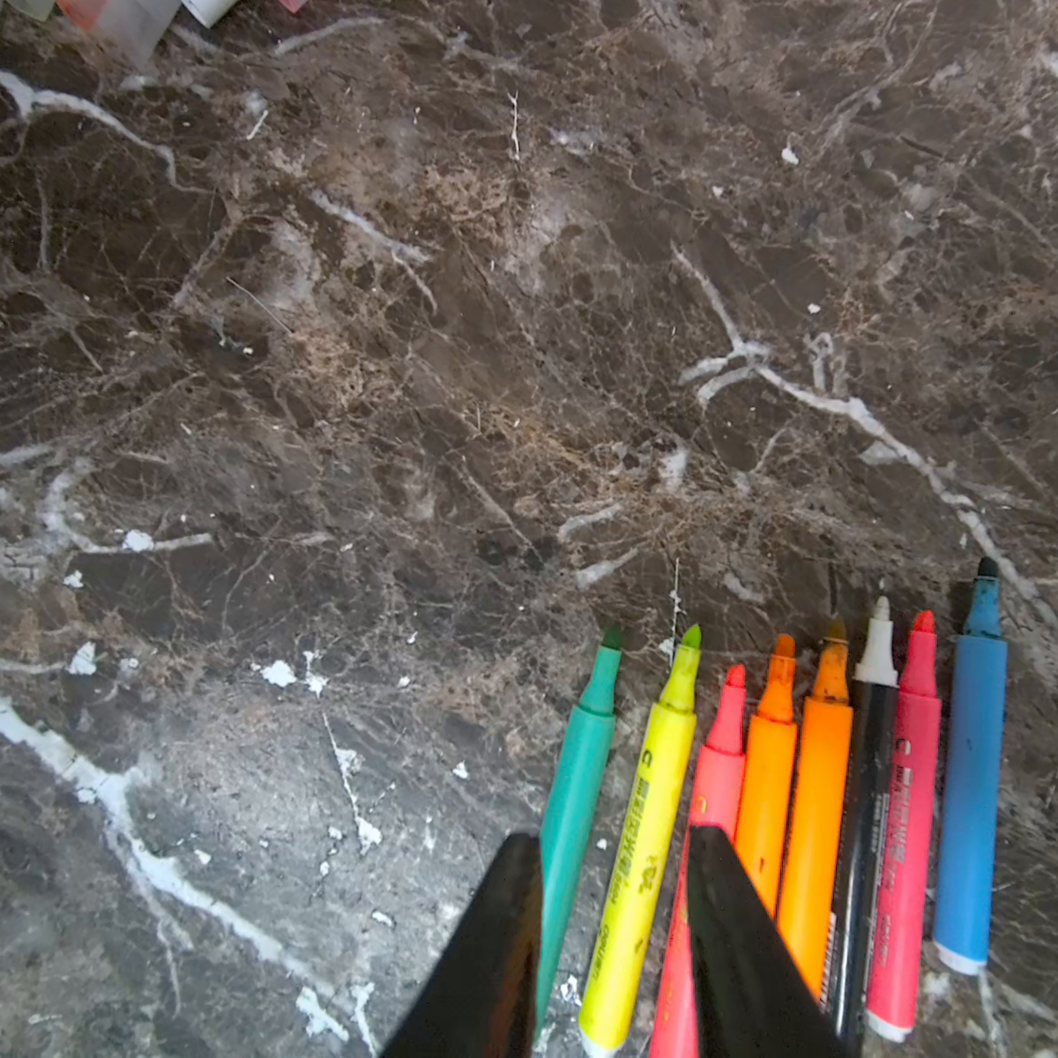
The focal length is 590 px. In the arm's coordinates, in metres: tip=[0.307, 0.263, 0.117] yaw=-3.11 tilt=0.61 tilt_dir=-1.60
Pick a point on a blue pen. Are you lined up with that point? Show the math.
Blue pen: pixel (982, 651)
Spot straight below the gripper: (602, 745)
Error right in the image ≈ 0.126 m
Error up in the image ≈ 0.028 m
Image right, in the arm's axes = (cos(yaw), sin(yaw)) = (cos(-3.11), sin(-3.11)) = (-1.000, -0.032)
Image up, in the arm's axes = (-sin(yaw), cos(yaw)) = (0.032, -1.000)
Move = error right × image right + error up × image up = 0.126 × (-1.000, -0.032) + 0.028 × (0.032, -1.000) = (-0.125, -0.032) m
Goal = tip + move = (0.307, 0.263) + (-0.125, -0.032) = (0.182, 0.231) m
Length of the move = √((-0.125)² + (-0.032)²) = 0.129 m
Lined up (within 0.02 m)? 0.129 ≥ 0.02, so no
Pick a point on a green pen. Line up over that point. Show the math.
Green pen: pixel (571, 806)
Spot straight below the gripper: (602, 745)
Error right in the image ≈ -0.010 m
Error up in the image ≈ -0.017 m
Image right, in the arm's axes = (cos(yaw), sin(yaw)) = (cos(-3.11), sin(-3.11)) = (-1.000, -0.032)
Image up, in the arm's axes = (-sin(yaw), cos(yaw)) = (0.032, -1.000)
Move = error right × image right + error up × image up = -0.010 × (-1.000, -0.032) + (-0.017) × (0.032, -1.000) = (0.009, 0.017) m
Goal = tip + move = (0.307, 0.263) + (0.009, 0.017) = (0.316, 0.280) m
Length of the move = √(0.009² + 0.017²) = 0.019 m
Lined up to begin with (within 0.02 m)? 0.019 < 0.02, so yes
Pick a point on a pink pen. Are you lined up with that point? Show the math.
Pink pen: pixel (718, 780)
Spot straight below the gripper: (602, 745)
Error right in the image ≈ 0.037 m
Error up in the image ≈ -0.010 m
Image right, in the arm's axes = (cos(yaw), sin(yaw)) = (cos(-3.11), sin(-3.11)) = (-1.000, -0.032)
Image up, in the arm's axes = (-sin(yaw), cos(yaw)) = (0.032, -1.000)
Move = error right × image right + error up × image up = 0.037 × (-1.000, -0.032) + (-0.010) × (0.032, -1.000) = (-0.037, 0.009) m
Goal = tip + move = (0.307, 0.263) + (-0.037, 0.009) = (0.270, 0.272) m
Length of the move = √((-0.037)² + 0.009²) = 0.038 m
Lined up (within 0.02 m)? 0.038 ≥ 0.02, so no
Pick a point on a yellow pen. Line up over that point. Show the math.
Yellow pen: pixel (659, 780)
Spot straight below the gripper: (602, 745)
Error right in the image ≈ 0.018 m
Error up in the image ≈ -0.010 m
Image right, in the arm's axes = (cos(yaw), sin(yaw)) = (cos(-3.11), sin(-3.11)) = (-1.000, -0.032)
Image up, in the arm's axes = (-sin(yaw), cos(yaw)) = (0.032, -1.000)
Move = error right × image right + error up × image up = 0.018 × (-1.000, -0.032) + (-0.010) × (0.032, -1.000) = (-0.018, 0.009) m
Goal = tip + move = (0.307, 0.263) + (-0.018, 0.009) = (0.289, 0.272) m
Length of the move = √((-0.018)² + 0.009²) = 0.02012 m
Lined up to begin with (within 0.02 m)? 0.02012 ≥ 0.02, so no
